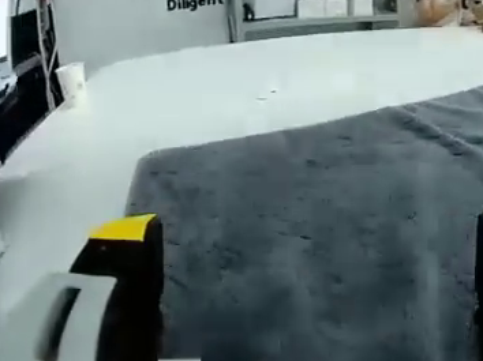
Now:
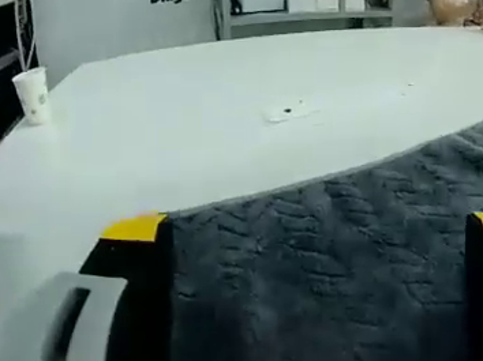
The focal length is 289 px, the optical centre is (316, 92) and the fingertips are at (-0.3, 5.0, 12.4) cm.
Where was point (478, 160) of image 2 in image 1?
[408, 122]
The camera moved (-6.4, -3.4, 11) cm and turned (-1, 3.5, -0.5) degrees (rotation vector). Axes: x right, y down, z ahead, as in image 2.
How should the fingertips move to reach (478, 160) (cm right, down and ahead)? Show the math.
In image 1: (408, 122)
Lens distortion: too large to triangulate
Depth by eye ≈ 24.8 cm
Right of the camera ≈ 16.0 cm
Down from the camera ≈ 6.7 cm
From the fingertips = (right, down, depth) - fingertips = (16.0, 6.7, 24.8) - (-0.3, 5.0, 12.4) = (16.3, 1.7, 12.4) cm
Between the fingers? no
